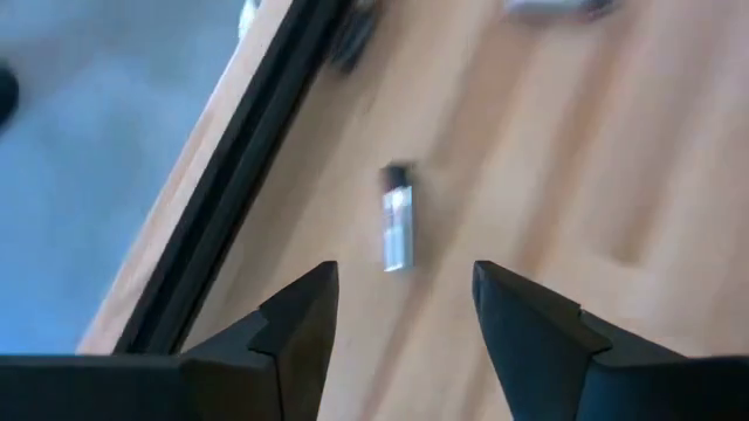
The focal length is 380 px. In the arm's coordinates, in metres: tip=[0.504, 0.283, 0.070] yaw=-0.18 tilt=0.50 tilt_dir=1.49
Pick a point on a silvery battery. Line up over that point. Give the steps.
Silvery battery: pixel (398, 229)
Spot straight below the gripper: (407, 276)
Error right in the picture ≈ -0.004 m
Error up in the picture ≈ 0.022 m
Picture right, in the arm's axes = (cos(yaw), sin(yaw)) = (cos(-0.18), sin(-0.18)) = (0.984, -0.179)
Picture up, in the arm's axes = (-sin(yaw), cos(yaw)) = (0.179, 0.984)
Move = error right × picture right + error up × picture up = -0.004 × (0.984, -0.179) + 0.022 × (0.179, 0.984) = (0.000, 0.022) m
Goal = tip + move = (0.504, 0.283) + (0.000, 0.022) = (0.504, 0.305) m
Distance to move = √(0.000² + 0.022²) = 0.022 m
Lined up before moving (within 0.02 m)? 0.022 ≥ 0.02, so no
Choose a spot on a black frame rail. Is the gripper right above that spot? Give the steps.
Black frame rail: pixel (252, 176)
Spot straight below the gripper: (407, 276)
Error right in the picture ≈ -0.069 m
Error up in the picture ≈ 0.045 m
Picture right, in the arm's axes = (cos(yaw), sin(yaw)) = (cos(-0.18), sin(-0.18)) = (0.984, -0.179)
Picture up, in the arm's axes = (-sin(yaw), cos(yaw)) = (0.179, 0.984)
Move = error right × picture right + error up × picture up = -0.069 × (0.984, -0.179) + 0.045 × (0.179, 0.984) = (-0.060, 0.057) m
Goal = tip + move = (0.504, 0.283) + (-0.060, 0.057) = (0.444, 0.340) m
Distance to move = √((-0.060)² + 0.057²) = 0.083 m
Lined up (within 0.02 m)? 0.083 ≥ 0.02, so no
